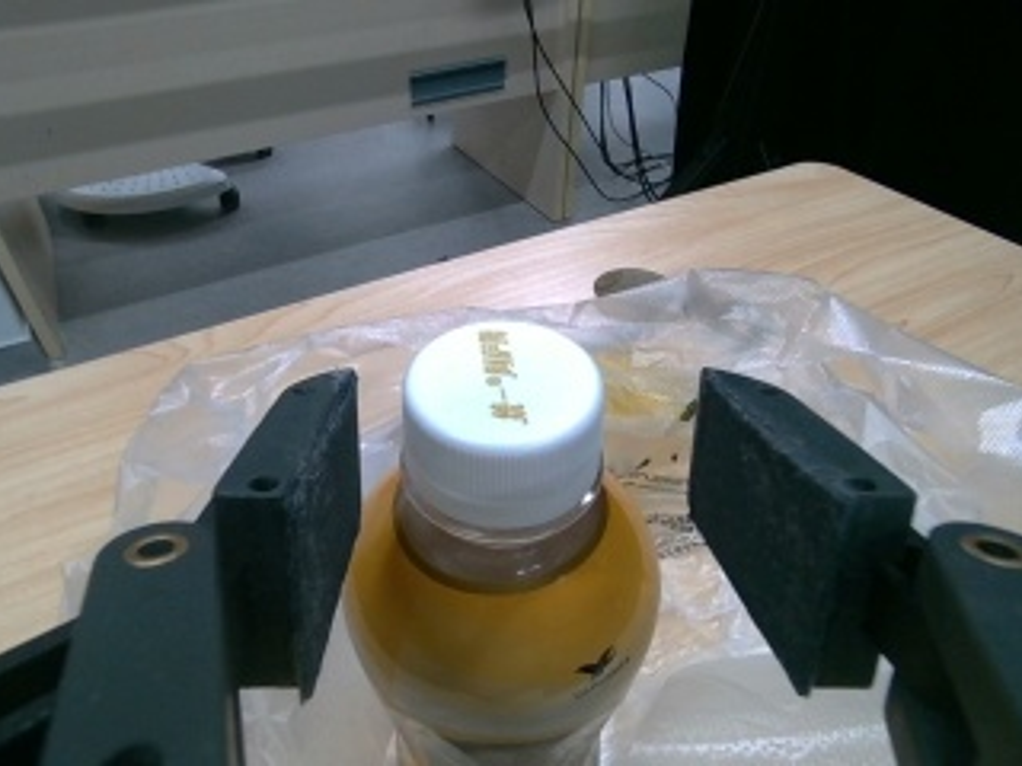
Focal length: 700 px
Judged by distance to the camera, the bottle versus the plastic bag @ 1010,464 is closer.
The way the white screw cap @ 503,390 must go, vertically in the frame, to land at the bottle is down.
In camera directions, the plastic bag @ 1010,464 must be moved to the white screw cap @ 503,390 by 17.3 cm to the left, 2.5 cm up and 12.2 cm back.
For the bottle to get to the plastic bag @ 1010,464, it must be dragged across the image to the right.
